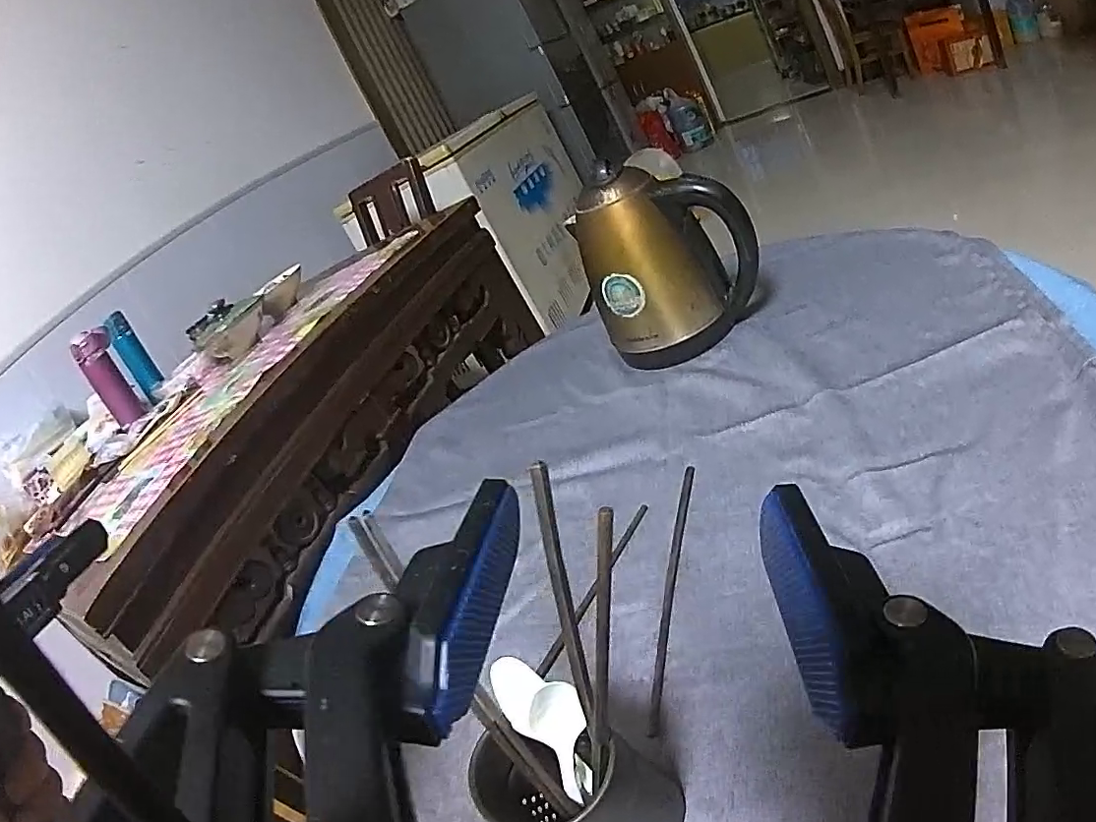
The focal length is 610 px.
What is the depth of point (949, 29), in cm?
334.1
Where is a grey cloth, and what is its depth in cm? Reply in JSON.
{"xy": [953, 435], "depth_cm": 42.1}
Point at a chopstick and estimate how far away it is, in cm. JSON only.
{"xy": [652, 728], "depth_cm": 32.7}
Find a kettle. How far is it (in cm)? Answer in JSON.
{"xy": [669, 302], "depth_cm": 66.2}
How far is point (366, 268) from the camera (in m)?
0.97
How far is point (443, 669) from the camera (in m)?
0.07
